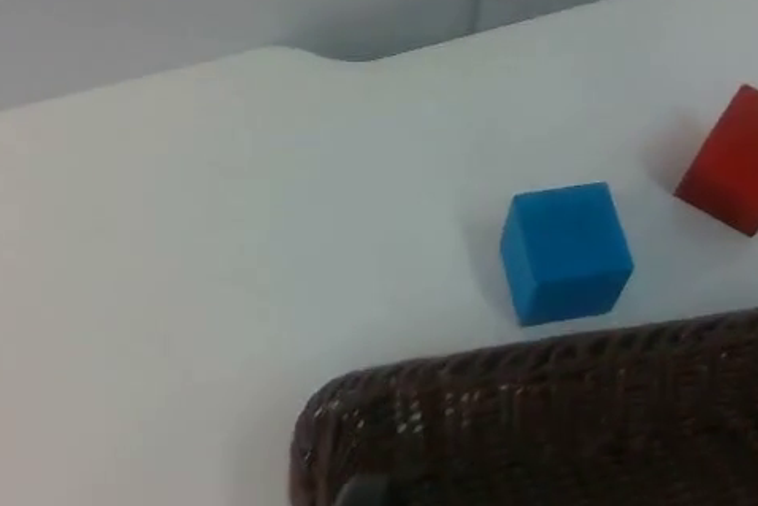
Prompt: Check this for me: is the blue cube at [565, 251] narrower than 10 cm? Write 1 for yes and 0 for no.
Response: 1

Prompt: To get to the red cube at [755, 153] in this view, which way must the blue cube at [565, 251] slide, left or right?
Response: right

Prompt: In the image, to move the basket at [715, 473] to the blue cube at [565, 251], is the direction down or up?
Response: up

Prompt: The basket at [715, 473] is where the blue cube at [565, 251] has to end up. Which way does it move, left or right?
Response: right

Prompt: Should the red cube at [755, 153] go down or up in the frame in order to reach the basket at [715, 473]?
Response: down

